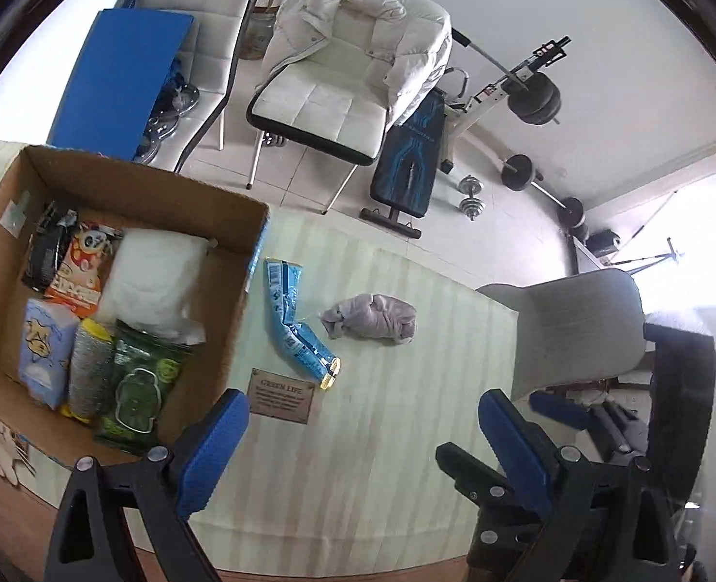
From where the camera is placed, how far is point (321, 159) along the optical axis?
4.301ft

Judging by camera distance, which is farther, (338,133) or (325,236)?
(338,133)

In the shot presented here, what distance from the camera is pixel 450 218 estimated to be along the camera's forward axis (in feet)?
5.176

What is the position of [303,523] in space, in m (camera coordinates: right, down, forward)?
(-0.075, 0.311, 0.303)

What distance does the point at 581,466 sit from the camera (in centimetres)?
5.5

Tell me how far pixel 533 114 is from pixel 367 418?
67.44 inches

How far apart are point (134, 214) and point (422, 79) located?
3.412 feet

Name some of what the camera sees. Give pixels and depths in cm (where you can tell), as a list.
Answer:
- striped tablecloth (408, 436): 39.5 cm
- crumpled grey cloth (372, 317): 37.7 cm
- brown plaque (281, 402): 33.7 cm
- cardboard box (237, 316)
- bent blue packet (294, 327): 34.3 cm

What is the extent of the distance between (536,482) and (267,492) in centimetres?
35.2

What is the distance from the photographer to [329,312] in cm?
38.8

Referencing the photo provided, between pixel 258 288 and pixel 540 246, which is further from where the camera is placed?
pixel 540 246

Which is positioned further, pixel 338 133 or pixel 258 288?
pixel 338 133

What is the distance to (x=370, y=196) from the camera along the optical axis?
133.4 centimetres

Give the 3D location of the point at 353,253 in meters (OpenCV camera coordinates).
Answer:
(-0.007, -0.054, 0.424)

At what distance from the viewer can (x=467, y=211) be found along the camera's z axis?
1579mm

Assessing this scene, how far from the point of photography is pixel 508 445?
8.0 cm

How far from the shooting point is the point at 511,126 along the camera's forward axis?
5.919 ft

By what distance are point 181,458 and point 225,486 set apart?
1.013 feet
